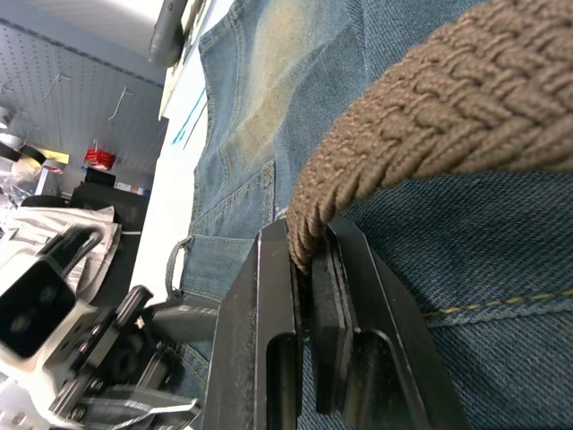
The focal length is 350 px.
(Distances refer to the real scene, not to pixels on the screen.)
[request] Calculate the distance from the point at (414, 253) to the point at (112, 331).
[reply] roughly 16.8 cm
[request] Which is at a greater distance from the camera, the point at (312, 98) or the point at (407, 292)?
[reply] the point at (312, 98)
[request] Out of the point at (414, 253) and the point at (112, 331), which is closer in?
[reply] the point at (414, 253)
[request] Quick sanity check: the point at (422, 238) more than 20 cm out from the camera? (Y/N)
[reply] N
[request] Depth estimate for the point at (135, 293), please.
[reply] roughly 20.4 cm
[request] Estimate the camera's range to the point at (141, 287).
[reply] roughly 20.8 cm
[request] What's the as-the-crow-flies distance from the point at (407, 292) to the point at (135, 293)?
[reply] roughly 18.0 cm
